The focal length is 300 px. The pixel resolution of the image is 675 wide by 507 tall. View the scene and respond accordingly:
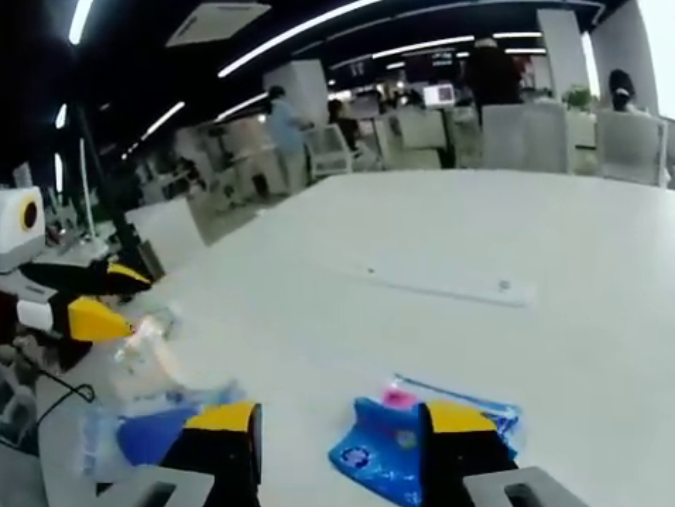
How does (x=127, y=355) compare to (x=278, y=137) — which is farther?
(x=278, y=137)

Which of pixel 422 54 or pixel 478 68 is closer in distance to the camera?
pixel 478 68

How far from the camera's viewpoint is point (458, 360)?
0.861 feet

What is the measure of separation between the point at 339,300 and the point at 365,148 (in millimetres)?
3032

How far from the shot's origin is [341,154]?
288.5 cm

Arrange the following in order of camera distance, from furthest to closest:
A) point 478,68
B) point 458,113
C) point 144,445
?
point 458,113
point 478,68
point 144,445

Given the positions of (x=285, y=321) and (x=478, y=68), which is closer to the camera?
(x=285, y=321)

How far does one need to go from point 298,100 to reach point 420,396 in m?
5.125

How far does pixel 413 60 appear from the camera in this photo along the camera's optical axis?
2.766 meters

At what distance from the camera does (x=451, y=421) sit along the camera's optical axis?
0.078 metres

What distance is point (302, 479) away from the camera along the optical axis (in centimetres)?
18.9

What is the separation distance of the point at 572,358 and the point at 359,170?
2.993 m

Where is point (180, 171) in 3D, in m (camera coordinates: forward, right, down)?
(4.560, -2.728, -1.464)

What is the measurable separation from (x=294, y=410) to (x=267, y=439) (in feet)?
0.134

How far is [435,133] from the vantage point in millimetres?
3759

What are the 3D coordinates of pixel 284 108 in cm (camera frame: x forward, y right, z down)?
(322.2, -61.9, -174.0)

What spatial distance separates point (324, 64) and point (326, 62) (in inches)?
2.22

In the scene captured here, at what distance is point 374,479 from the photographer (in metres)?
0.174

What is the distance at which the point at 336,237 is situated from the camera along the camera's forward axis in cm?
60.0

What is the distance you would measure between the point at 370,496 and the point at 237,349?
25.4 centimetres

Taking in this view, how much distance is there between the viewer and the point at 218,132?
187.58 inches

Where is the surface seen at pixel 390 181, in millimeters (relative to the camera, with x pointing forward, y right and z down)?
(889, 162, -222)

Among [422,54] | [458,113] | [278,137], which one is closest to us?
[422,54]
